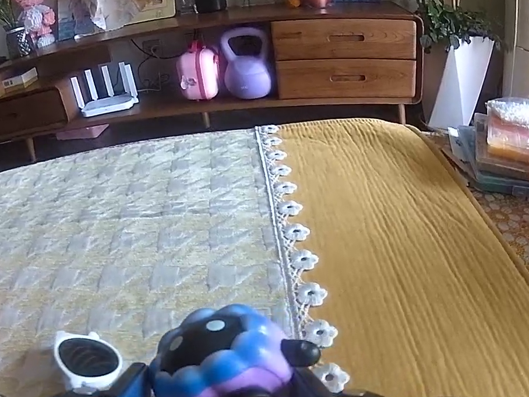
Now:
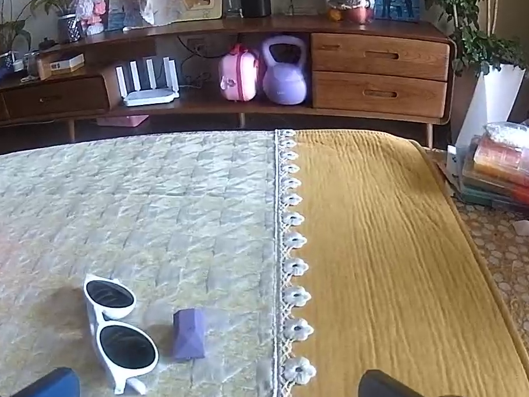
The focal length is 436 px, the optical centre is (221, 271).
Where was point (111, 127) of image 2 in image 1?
[72, 140]
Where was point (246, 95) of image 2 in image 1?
[209, 93]
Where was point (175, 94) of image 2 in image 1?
[134, 99]
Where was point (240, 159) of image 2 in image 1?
[220, 165]
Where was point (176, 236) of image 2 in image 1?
[160, 268]
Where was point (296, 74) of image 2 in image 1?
[259, 66]
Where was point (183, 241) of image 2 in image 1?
[169, 274]
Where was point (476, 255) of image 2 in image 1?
[510, 254]
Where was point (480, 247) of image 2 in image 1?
[512, 243]
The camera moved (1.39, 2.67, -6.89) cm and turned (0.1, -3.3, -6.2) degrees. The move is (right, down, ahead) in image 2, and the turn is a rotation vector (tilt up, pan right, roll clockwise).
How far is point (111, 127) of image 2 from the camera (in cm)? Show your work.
Same point in image 1: (72, 140)
Lens distortion: too large to triangulate
Depth by eye ≈ 192.5 cm
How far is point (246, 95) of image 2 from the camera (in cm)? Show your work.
Same point in image 1: (209, 93)
Lens distortion: too large to triangulate
Depth by eye ≈ 154.6 cm
